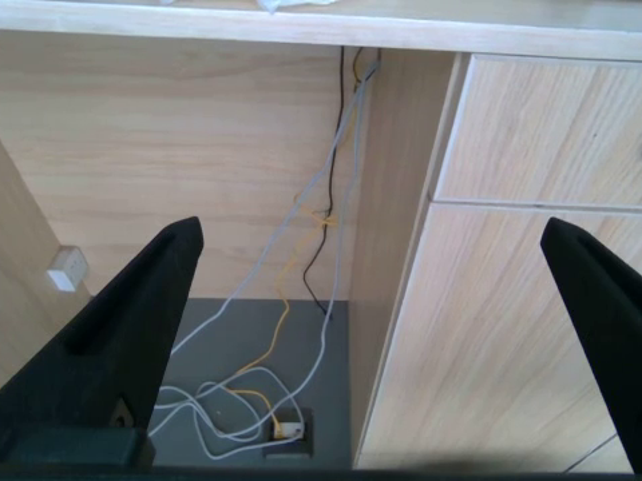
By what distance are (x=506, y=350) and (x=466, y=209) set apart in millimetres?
258

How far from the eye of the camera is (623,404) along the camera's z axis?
0.09 m

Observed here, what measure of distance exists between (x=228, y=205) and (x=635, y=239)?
2.821ft

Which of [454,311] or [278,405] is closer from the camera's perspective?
[454,311]

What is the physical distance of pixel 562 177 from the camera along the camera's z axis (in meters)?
0.34

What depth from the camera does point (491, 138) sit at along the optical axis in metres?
0.32

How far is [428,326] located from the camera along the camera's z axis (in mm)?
507

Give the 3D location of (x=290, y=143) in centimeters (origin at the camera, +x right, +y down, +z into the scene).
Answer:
(-5.7, -19.8, 95.0)

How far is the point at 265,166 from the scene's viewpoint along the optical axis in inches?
39.32

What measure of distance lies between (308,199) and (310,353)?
0.43 meters

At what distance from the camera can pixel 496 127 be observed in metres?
0.31

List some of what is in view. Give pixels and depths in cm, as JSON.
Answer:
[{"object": "drawer fronts", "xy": [585, 134], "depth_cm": 31.4}]

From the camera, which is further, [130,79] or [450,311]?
[130,79]

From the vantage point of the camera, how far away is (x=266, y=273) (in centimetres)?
125.4

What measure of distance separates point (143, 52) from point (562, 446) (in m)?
1.04

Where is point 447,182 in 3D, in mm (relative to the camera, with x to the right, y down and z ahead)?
(101, -45, 350)

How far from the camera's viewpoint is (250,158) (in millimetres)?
987

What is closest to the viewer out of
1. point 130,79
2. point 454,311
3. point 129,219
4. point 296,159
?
point 454,311
